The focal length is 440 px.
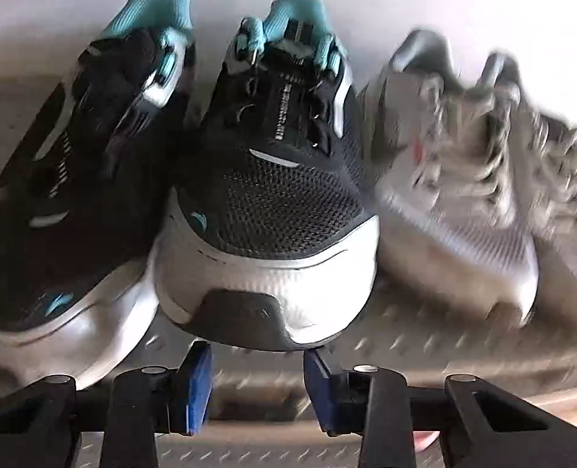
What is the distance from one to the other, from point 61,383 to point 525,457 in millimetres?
88

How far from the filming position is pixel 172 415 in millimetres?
80

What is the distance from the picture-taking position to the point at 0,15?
10.64 inches

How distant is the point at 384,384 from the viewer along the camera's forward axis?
0.276 ft

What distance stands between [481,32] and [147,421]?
392 mm

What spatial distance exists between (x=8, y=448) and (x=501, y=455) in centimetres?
7.8

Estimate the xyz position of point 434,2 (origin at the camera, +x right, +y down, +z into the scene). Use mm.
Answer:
(124, -191, 316)

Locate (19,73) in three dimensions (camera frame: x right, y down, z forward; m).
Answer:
(-0.224, -0.137, 0.304)

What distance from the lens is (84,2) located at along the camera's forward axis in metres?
0.281

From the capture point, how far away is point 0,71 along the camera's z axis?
0.298m

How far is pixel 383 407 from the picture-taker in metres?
0.076

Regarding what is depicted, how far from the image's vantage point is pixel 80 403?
0.075 meters

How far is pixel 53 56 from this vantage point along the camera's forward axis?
303mm

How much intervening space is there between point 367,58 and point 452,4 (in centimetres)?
9.1

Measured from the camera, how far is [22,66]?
0.302m

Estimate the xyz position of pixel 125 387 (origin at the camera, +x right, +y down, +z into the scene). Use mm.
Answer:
(-32, 30, 79)
